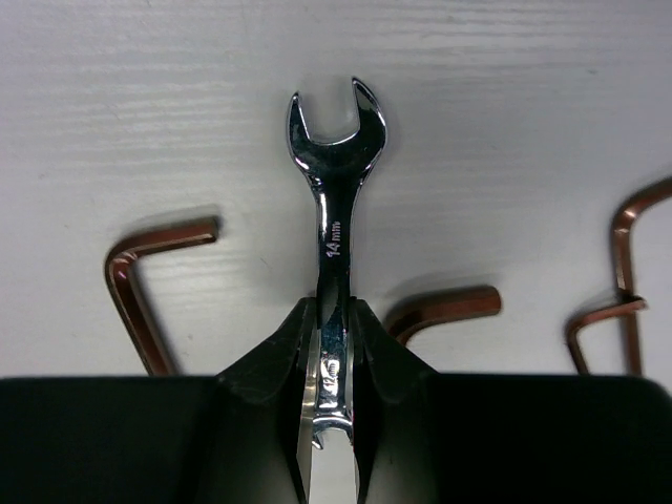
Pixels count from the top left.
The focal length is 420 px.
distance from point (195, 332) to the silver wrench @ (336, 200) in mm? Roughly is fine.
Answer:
73 millimeters
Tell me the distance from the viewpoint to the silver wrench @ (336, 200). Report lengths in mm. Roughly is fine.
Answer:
126 millimeters
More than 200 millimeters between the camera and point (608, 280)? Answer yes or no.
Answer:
No
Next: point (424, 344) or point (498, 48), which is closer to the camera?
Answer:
Point (498, 48)
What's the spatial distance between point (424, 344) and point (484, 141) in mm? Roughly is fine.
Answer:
81 millimeters
